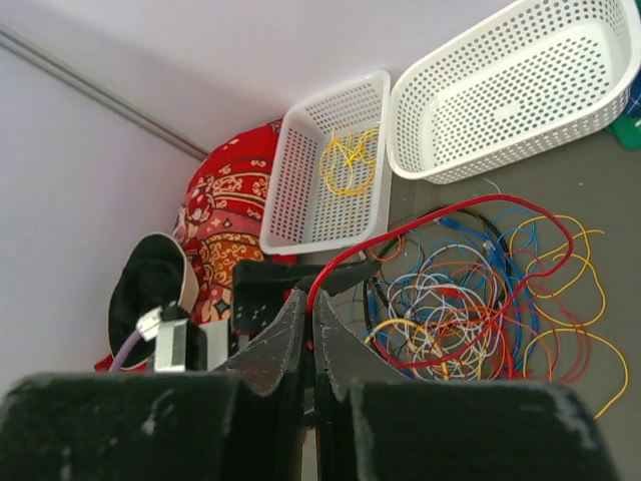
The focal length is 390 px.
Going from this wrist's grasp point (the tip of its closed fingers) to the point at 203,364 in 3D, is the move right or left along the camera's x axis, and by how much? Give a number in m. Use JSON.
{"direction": "left", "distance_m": 0.086}

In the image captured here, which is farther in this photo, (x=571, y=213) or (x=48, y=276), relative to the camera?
(x=48, y=276)

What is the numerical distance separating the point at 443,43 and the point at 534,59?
0.15 meters

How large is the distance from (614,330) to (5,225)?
989 mm

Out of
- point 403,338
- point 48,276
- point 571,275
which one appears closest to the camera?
point 571,275

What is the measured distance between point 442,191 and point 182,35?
55.2 cm

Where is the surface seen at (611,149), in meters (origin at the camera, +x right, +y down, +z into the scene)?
(0.403, -0.130, 0.537)

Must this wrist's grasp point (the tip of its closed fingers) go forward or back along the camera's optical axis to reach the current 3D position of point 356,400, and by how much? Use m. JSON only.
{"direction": "back", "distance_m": 0.115}

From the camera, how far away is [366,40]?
27.01 inches

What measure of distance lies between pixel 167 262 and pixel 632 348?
722 millimetres

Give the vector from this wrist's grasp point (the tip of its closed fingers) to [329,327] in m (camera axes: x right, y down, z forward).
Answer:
(0.006, 0.002, -0.046)

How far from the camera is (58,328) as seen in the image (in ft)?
2.54

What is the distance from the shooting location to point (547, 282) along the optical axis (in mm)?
533

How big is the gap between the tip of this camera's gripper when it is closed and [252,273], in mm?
190

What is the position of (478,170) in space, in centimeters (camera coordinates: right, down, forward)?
(24.8, -11.4, 61.3)

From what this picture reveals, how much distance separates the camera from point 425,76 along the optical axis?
711 millimetres

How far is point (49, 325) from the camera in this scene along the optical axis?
0.76 meters

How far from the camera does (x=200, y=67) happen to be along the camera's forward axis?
78.8 centimetres

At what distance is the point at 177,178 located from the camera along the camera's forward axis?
1.02 metres

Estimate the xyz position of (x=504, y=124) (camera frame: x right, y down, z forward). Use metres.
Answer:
(0.296, -0.192, 0.628)

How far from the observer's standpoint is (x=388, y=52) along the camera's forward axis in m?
0.70

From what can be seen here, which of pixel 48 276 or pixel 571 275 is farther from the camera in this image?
pixel 48 276

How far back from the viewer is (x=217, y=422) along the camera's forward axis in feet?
0.10

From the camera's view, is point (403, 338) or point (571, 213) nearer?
point (571, 213)

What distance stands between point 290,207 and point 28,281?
20.67 inches

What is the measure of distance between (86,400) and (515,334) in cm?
58.9

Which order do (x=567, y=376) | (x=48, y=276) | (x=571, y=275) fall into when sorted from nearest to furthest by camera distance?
(x=567, y=376) < (x=571, y=275) < (x=48, y=276)
